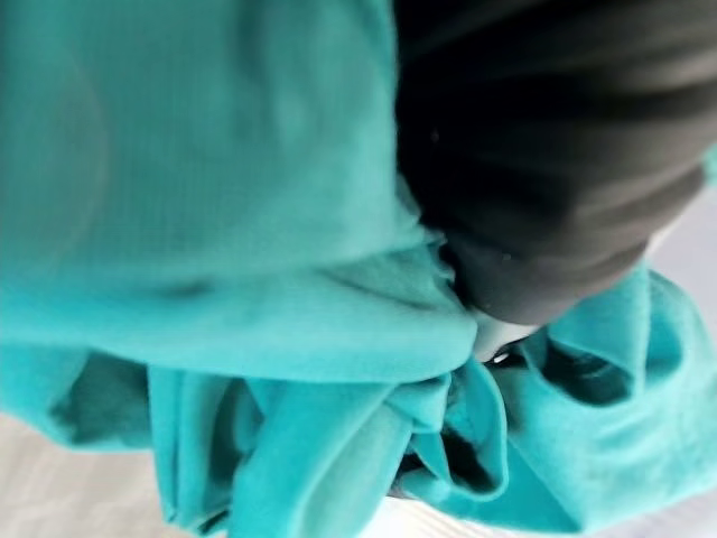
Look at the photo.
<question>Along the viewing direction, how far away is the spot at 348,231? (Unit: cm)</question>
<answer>6.3</answer>
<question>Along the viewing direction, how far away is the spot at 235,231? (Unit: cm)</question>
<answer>5.8</answer>
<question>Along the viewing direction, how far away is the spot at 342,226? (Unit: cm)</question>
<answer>6.2</answer>
